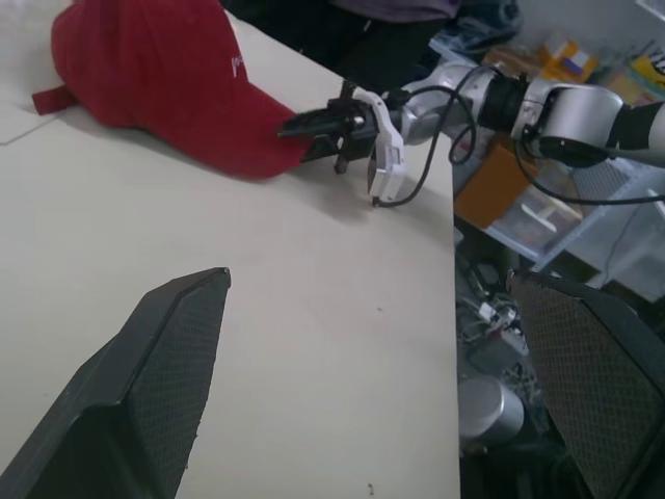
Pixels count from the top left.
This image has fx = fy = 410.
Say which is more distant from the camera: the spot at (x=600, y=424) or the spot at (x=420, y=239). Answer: the spot at (x=420, y=239)
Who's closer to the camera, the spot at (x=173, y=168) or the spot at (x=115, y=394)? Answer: the spot at (x=115, y=394)
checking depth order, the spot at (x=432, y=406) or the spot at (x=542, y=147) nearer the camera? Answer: the spot at (x=432, y=406)
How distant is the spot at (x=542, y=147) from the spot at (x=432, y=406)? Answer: 29.3 cm
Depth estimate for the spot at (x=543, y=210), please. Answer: 145.0 cm
